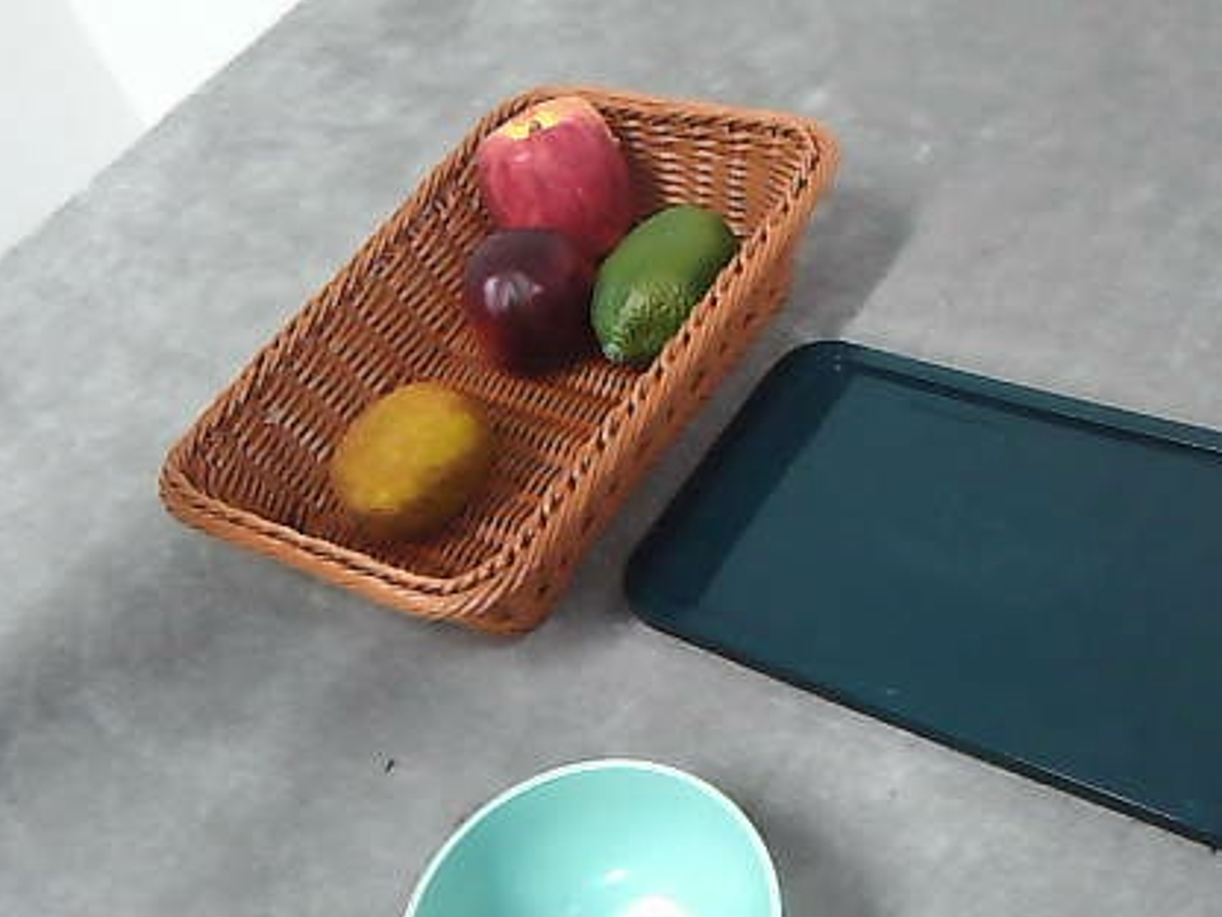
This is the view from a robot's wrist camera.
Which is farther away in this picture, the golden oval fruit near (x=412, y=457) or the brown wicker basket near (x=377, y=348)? The brown wicker basket
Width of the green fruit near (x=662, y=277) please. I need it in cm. 4.3 centimeters
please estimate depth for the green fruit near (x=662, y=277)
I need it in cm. 55.8 centimeters
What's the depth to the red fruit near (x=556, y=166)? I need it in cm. 59.8 centimeters
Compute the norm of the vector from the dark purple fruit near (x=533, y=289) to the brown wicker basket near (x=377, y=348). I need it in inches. 3.8 inches
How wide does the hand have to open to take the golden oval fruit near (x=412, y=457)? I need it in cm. 7.2 centimeters
